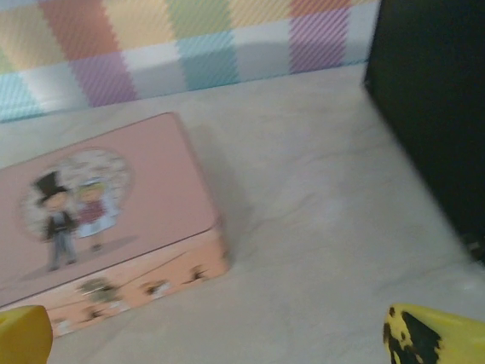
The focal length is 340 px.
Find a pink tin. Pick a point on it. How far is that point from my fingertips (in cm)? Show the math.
Where the fingertips would meet: pixel (216, 322), depth ≈ 9.3 cm
Pink tin: pixel (90, 229), depth ≈ 29.8 cm
Ahead = object depth - fingertip depth = 29.8 - 9.3 = 20.5 cm
Right of the fingertips ≈ -10.9 cm
Down from the fingertips ≈ -0.5 cm
Straight-line distance = √(ahead² + right² + down²) = √(20.5² + (-10.9)² + (-0.5)²) = 23.2 cm
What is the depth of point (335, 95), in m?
0.487
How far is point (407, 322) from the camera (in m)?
0.083
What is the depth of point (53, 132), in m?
0.546
